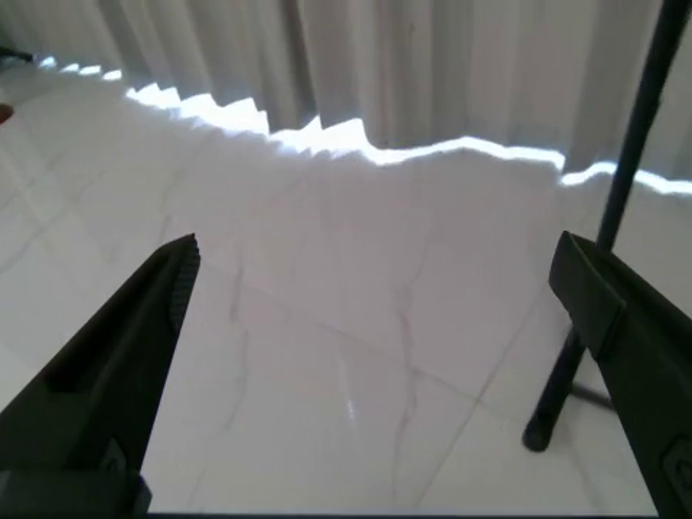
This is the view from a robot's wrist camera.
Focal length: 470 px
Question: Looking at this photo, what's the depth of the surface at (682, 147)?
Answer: 104.4 centimeters.

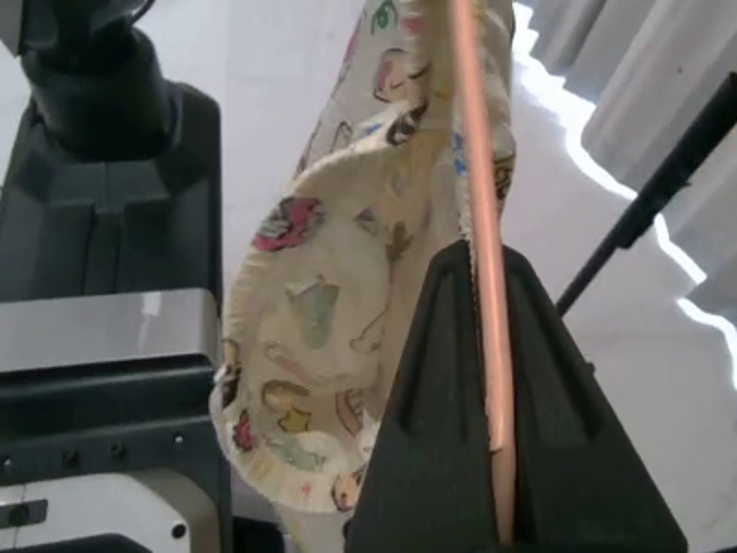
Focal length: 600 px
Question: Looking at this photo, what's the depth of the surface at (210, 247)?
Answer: 43.5 centimeters.

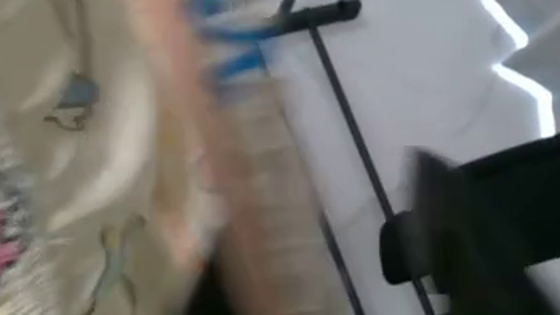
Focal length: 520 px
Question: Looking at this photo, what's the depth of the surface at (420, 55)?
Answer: 116.0 centimeters.

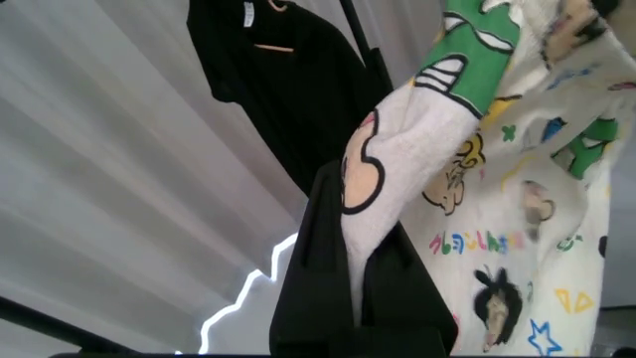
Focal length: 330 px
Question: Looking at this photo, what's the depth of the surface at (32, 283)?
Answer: 80.4 centimeters.

